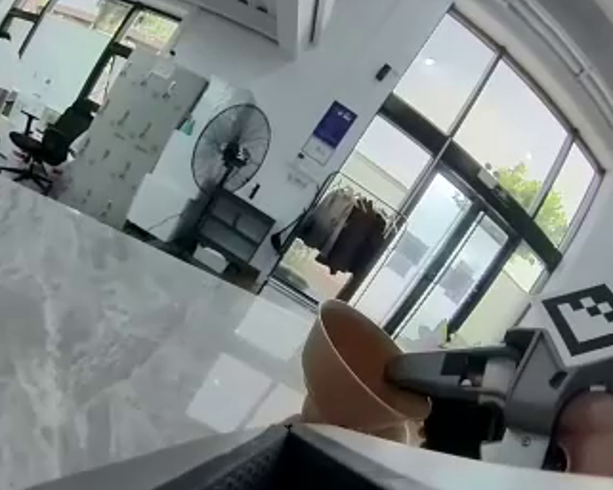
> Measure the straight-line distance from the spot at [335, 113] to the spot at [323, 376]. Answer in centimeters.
330.3 centimeters.
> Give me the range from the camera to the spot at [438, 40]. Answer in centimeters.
331.0 centimeters.
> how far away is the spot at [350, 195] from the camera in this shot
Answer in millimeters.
3068 millimeters.
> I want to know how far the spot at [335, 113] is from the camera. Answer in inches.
121.6 inches.
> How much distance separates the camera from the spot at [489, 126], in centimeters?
351.7 centimeters.
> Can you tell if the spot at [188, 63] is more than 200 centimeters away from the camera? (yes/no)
Yes.
